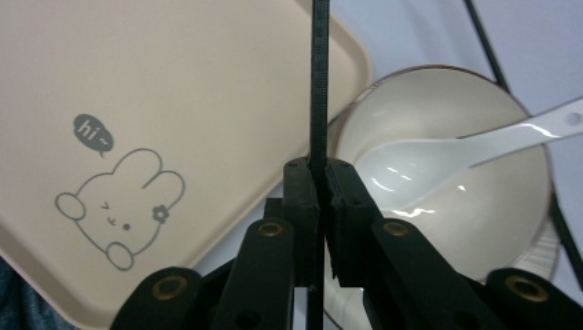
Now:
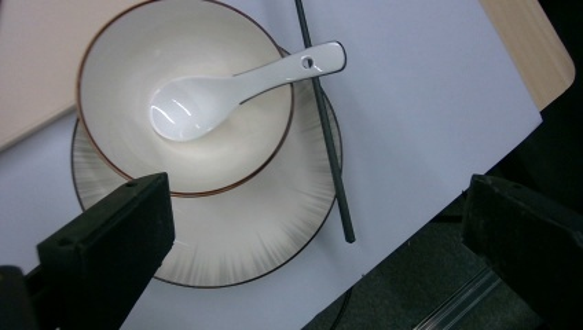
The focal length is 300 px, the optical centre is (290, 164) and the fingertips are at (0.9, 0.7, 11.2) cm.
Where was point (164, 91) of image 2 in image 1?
[368, 159]
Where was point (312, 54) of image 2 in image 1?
[577, 110]
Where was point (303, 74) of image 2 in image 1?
[567, 132]
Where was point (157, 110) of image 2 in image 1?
[368, 178]
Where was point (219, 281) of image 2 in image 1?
out of view
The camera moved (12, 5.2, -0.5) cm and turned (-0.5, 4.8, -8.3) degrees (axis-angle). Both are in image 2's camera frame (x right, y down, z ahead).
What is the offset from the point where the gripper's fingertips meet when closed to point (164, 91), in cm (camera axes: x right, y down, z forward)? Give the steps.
Same point in image 1: (368, 159)
Lens distortion: small
Corrected for the turn = (368, 159) rotated by (0.5, -4.8, 8.3) degrees = (342, 166)
Parallax in x = 342 - 164 = 178 px
Pixels from centre = 342 - 290 = 52 px
Depth = (focal length * move right - pixels from centre * move ahead) / parallax = (300 * 12 - 52 * (-0.5)) / 178 = (3600 - (-26)) / 178 = 3626 / 178 = 20.4 cm
Right of the camera = (x - centre x) * depth / focal length = (164 - 290) * 20.4 / 300 = -8.6 cm
Down from the camera = (y - centre y) * depth / focal length = (91 - 164) * 20.4 / 300 = -5.0 cm
Offset = (right, down, depth) - fingertips = (-8.6, -5.0, 20.4) - (0.9, 0.7, 11.2) = (-9.5, -5.7, 9.2) cm
Between the fingers? no
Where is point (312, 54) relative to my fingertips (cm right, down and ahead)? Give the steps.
Same point in image 1: (577, 110)
Lens distortion: small
Corrected for the turn = (577, 110) rotated by (0.5, -4.8, 8.3) degrees = (537, 149)
Parallax in x = 537 - 312 = 225 px
Pixels from centre = 537 - 290 = 247 px
Depth = (focal length * move right - pixels from centre * move ahead) / parallax = (300 * 12 - 247 * (-0.5)) / 225 = (3600 - (-123.5)) / 225 = 3723.5 / 225 = 16.5 cm
Right of the camera = (x - centre x) * depth / focal length = (312 - 290) * 16.5 / 300 = 1.2 cm
Down from the camera = (y - centre y) * depth / focal length = (54 - 164) * 16.5 / 300 = -6.0 cm
Offset = (right, down, depth) - fingertips = (1.2, -6.0, 16.5) - (0.9, 0.7, 11.2) = (0.3, -6.7, 5.3) cm
Between the fingers? no
